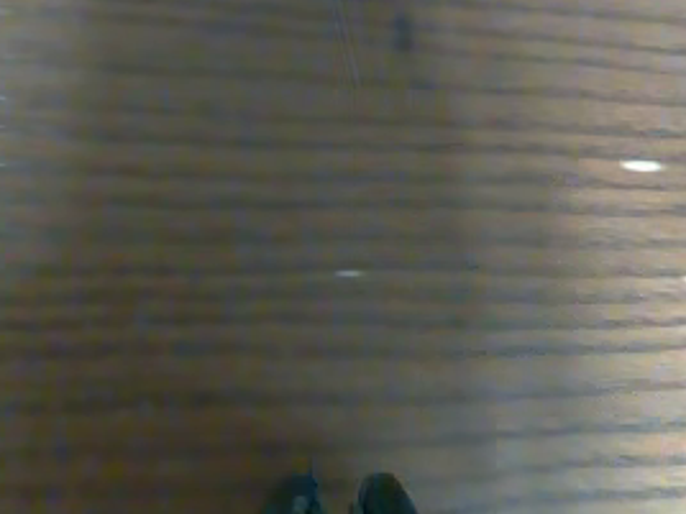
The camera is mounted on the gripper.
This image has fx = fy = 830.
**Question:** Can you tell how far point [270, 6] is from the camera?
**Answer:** 0.101 metres

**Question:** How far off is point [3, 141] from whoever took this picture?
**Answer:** 0.093 metres

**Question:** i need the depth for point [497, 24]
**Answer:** 0.109 metres

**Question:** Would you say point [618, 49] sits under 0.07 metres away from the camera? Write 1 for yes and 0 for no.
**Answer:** 0

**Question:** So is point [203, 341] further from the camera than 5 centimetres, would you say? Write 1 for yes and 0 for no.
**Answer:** 1

